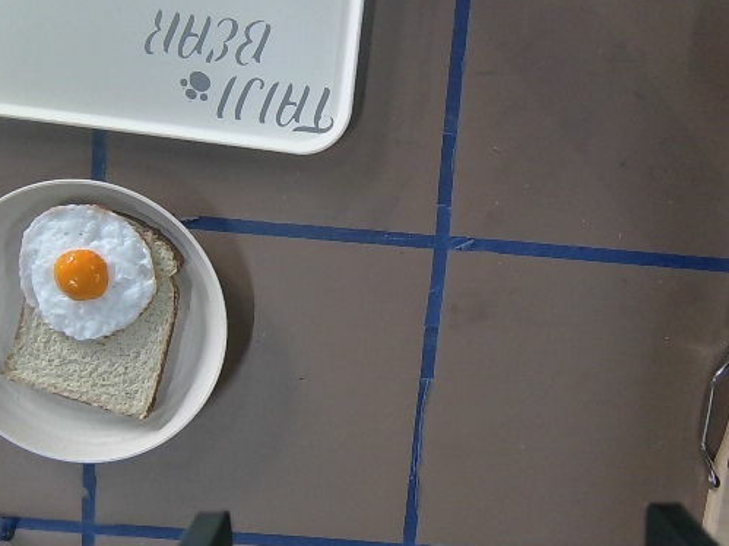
Tell me the distance from the viewpoint to the fried egg. 17.7 in
Determine whether the fried egg is narrower than 2 in. Write 1 for yes and 0 for no. 0
